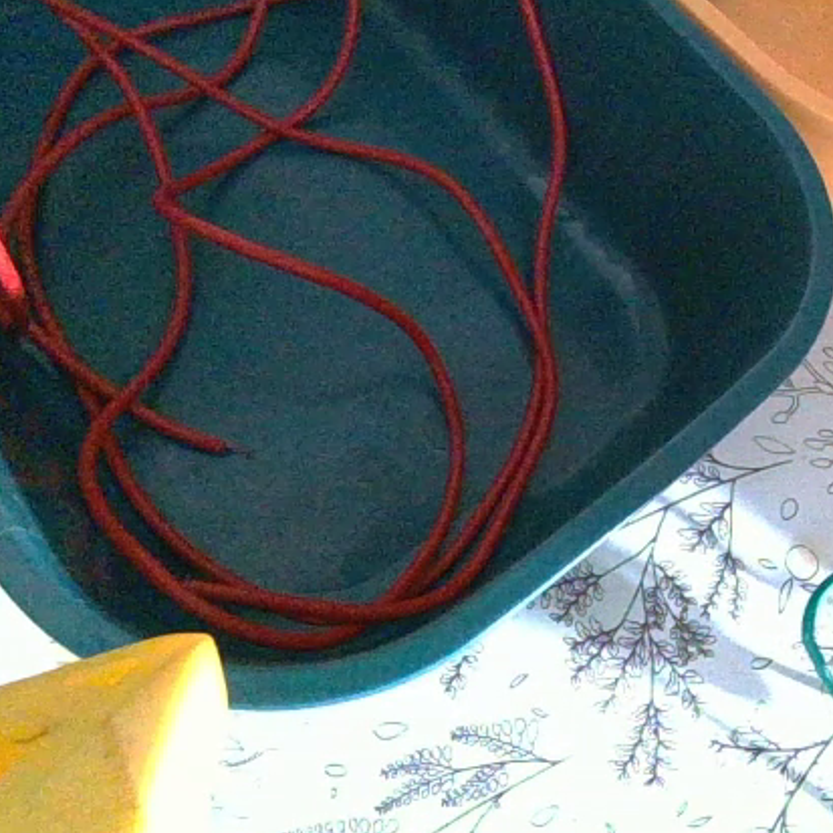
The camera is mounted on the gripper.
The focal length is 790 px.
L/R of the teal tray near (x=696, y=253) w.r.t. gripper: right
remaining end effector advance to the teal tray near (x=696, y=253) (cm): 11.6
